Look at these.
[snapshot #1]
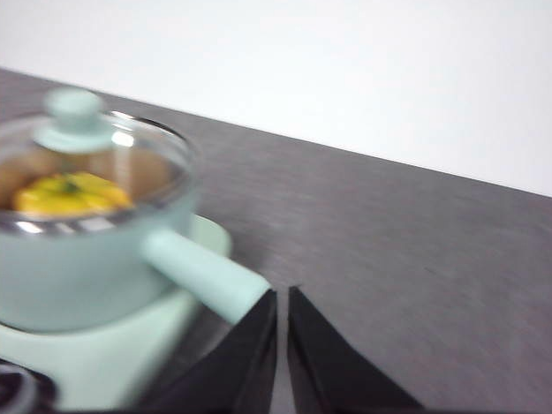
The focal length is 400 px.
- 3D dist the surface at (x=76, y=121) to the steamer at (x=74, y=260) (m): 0.086
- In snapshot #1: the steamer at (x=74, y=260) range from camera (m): 0.228
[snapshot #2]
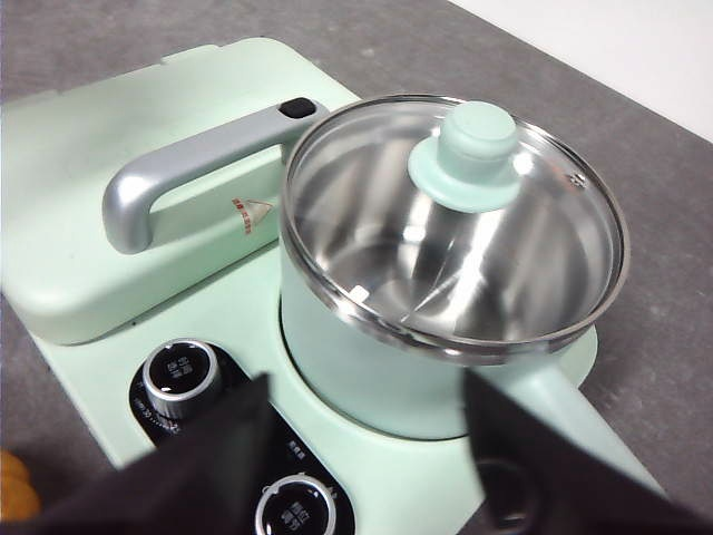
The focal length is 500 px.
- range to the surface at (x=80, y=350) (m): 0.256
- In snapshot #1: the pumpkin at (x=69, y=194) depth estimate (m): 0.301
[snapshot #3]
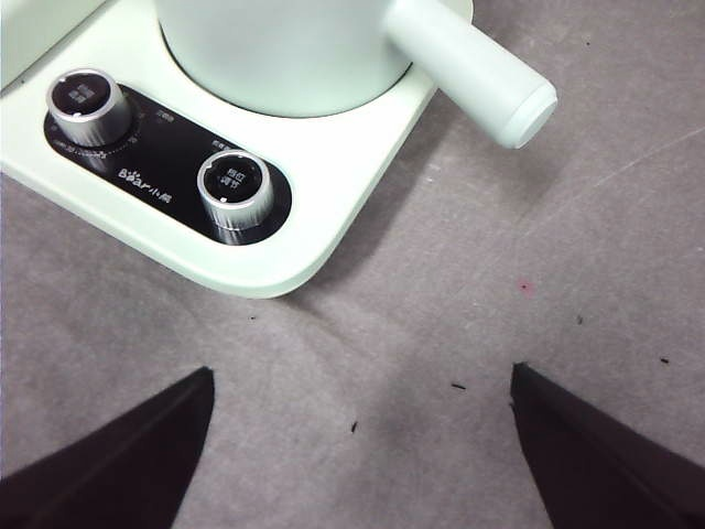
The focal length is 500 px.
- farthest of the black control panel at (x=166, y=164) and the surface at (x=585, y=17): surface at (x=585, y=17)
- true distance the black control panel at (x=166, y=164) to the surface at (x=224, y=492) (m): 0.164
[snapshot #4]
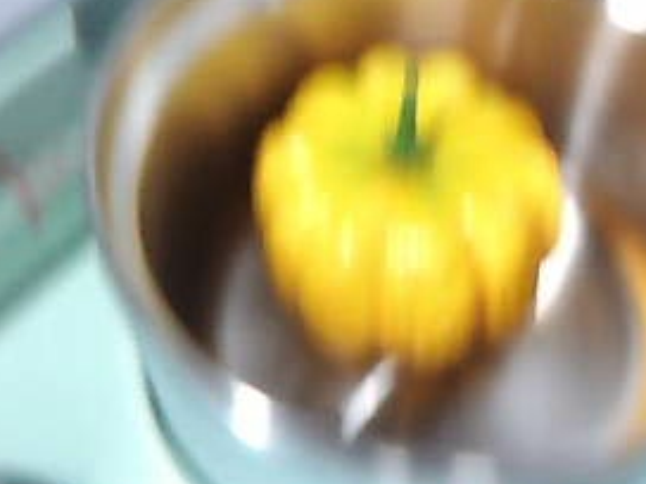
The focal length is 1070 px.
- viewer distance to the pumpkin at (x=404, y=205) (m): 0.253
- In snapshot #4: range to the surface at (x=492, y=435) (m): 0.272
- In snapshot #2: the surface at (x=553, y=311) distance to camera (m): 0.229
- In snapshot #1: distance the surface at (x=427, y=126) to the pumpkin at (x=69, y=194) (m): 0.555
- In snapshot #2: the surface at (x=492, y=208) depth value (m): 0.205
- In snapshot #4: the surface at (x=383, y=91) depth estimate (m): 0.272
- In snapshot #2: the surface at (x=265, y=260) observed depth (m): 0.307
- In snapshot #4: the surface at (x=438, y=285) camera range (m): 0.250
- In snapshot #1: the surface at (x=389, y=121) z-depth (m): 0.674
